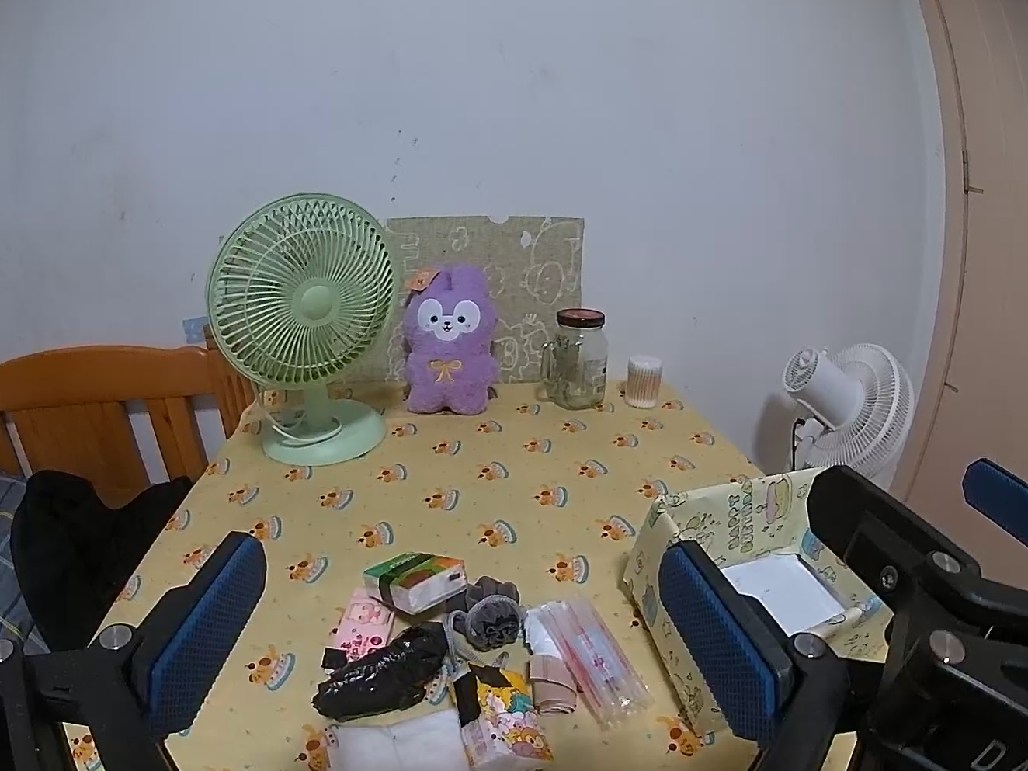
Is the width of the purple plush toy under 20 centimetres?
Yes

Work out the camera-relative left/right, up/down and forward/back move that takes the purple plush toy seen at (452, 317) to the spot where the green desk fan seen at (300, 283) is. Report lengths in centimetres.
Left: 15 centimetres, up: 0 centimetres and back: 22 centimetres

